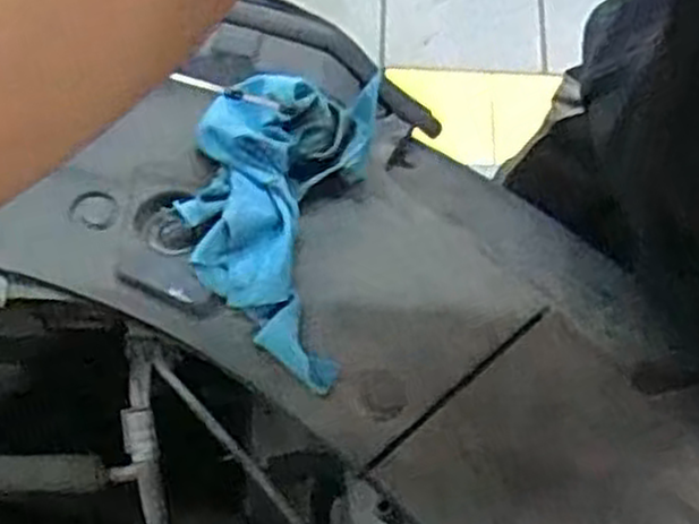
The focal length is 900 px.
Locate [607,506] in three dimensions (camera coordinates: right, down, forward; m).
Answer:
(0.125, 0.119, 0.445)

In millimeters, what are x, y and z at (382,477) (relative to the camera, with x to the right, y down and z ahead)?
(16, 107, 447)

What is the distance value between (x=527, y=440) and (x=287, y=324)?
13.6 centimetres

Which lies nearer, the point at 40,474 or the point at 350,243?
the point at 350,243

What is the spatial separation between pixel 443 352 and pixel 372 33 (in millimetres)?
1378

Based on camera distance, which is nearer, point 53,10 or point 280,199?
point 53,10

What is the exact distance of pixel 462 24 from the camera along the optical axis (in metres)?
1.823

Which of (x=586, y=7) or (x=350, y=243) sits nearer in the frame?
(x=350, y=243)

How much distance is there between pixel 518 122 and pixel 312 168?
1.393m

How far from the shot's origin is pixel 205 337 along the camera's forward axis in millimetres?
479

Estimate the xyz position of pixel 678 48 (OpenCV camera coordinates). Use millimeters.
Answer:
(128, -84, 369)

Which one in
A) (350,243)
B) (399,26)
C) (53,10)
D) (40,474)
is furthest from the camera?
(399,26)

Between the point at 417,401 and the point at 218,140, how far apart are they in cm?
18.3

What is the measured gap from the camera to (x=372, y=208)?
21.13 inches

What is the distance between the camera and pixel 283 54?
576mm

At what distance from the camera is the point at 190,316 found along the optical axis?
483 mm

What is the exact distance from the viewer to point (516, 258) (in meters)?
0.538

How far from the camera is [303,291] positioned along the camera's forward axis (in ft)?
1.597

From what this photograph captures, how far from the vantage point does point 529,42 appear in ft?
6.091

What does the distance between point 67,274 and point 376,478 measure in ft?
0.670

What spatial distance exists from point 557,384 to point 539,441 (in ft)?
0.116

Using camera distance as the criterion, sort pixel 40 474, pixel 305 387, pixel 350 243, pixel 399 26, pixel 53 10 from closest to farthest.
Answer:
pixel 53 10 → pixel 305 387 → pixel 350 243 → pixel 40 474 → pixel 399 26

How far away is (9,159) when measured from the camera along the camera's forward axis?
292mm
